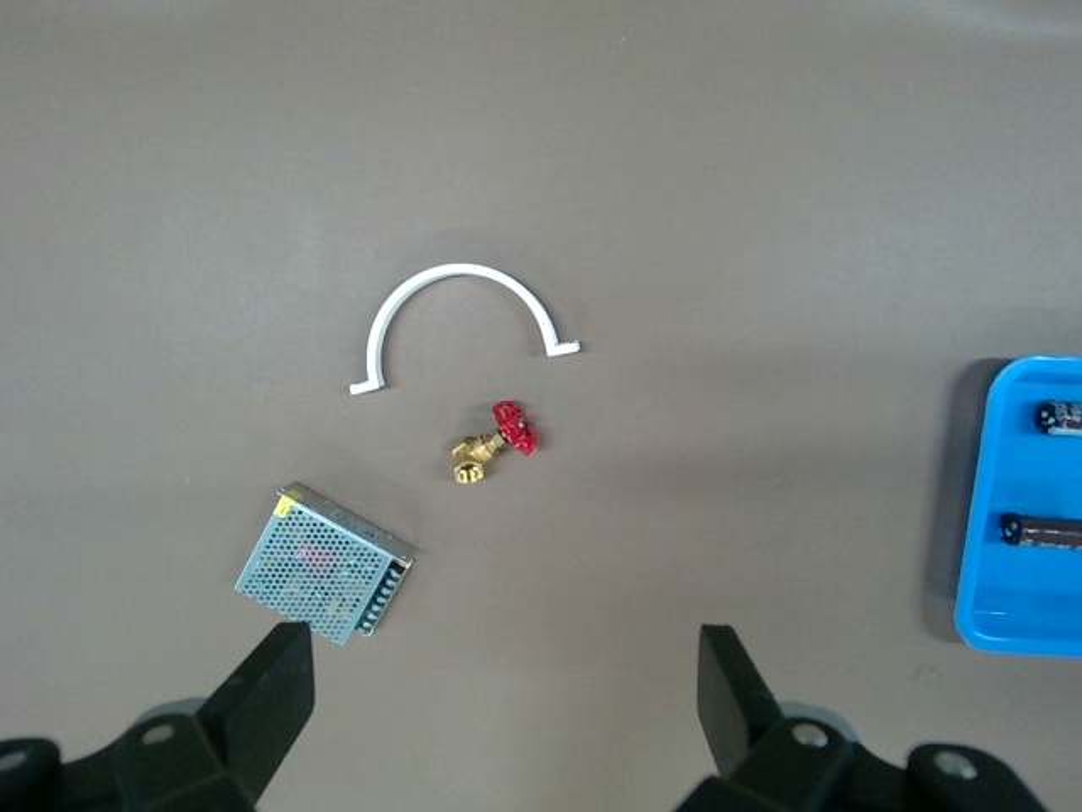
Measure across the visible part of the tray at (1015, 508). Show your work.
Physical size ≈ 26.0 cm
Opposite edges: (1018, 361), (1018, 652)
Apparent size = 652 − 361 = 291 px
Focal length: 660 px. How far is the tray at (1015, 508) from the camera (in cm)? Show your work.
Depth = focal length × physical size / apparent size = 660 × 26.0 / 291 = 59.0 cm
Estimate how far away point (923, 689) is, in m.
0.616
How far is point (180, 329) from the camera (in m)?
0.578
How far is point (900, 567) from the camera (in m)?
0.600
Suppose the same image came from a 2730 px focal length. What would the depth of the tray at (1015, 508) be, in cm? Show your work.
Depth = focal length × physical size / apparent size = 2730 × 26.0 / 291 = 243.9 cm
